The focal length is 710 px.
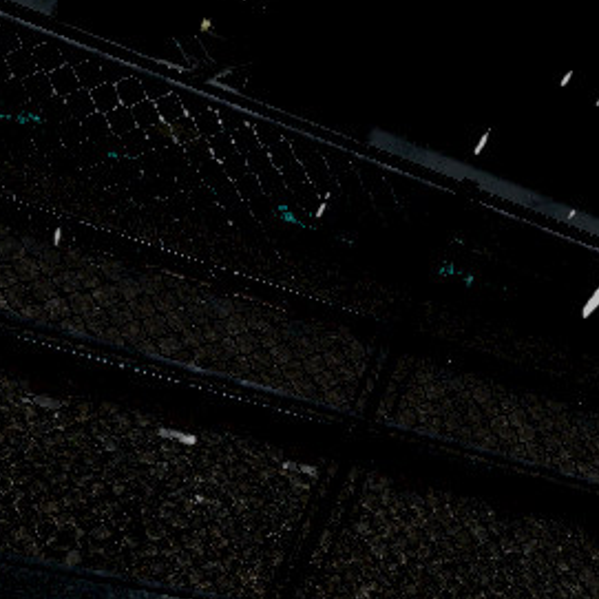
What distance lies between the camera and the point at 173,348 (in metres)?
5.31

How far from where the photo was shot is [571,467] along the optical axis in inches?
222

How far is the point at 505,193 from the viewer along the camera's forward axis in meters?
8.00

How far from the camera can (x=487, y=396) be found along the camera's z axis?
20.9 ft

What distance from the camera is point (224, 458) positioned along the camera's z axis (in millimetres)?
4283

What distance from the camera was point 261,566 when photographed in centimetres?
376

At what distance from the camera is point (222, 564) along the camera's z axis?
11.1ft

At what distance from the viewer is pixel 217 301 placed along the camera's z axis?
6215 mm
